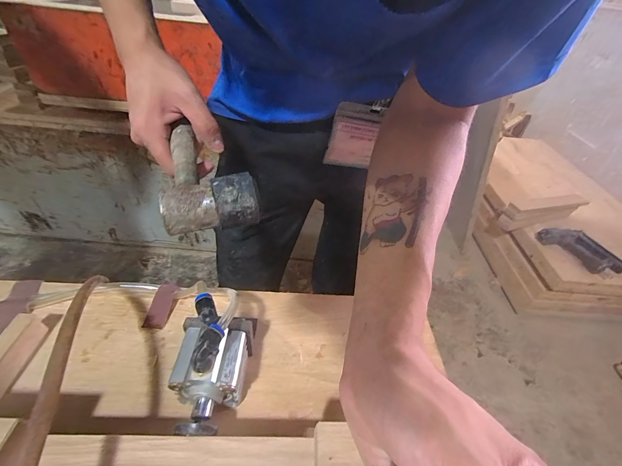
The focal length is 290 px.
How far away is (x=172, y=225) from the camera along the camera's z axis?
0.24 metres

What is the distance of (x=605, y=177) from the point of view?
1.57 meters

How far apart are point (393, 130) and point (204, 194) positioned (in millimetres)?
188

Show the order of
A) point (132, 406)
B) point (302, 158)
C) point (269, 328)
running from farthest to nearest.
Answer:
point (302, 158)
point (269, 328)
point (132, 406)

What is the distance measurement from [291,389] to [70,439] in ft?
0.54

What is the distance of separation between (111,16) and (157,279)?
1.19m

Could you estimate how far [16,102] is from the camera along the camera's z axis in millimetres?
1052

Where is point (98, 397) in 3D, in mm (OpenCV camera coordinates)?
(-188, 146, 255)

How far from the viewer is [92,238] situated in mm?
1362

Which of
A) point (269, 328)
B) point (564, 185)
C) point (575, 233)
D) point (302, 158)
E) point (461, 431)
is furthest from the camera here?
point (564, 185)

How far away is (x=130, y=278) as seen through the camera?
1.29m

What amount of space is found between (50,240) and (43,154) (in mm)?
477

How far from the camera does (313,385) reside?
277mm

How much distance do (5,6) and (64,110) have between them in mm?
306

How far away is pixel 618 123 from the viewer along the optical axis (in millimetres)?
1601

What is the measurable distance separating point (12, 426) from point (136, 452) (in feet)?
0.26

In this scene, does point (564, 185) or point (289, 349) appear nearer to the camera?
point (289, 349)

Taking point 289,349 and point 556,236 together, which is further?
point 556,236

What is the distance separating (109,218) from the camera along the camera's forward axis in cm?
129.5

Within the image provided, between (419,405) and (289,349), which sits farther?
(289,349)

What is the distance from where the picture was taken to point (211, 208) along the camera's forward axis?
24.3cm

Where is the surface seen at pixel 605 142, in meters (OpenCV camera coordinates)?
(1.659, -0.513, 1.636)

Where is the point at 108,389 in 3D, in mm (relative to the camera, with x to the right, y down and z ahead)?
(-184, 142, 262)
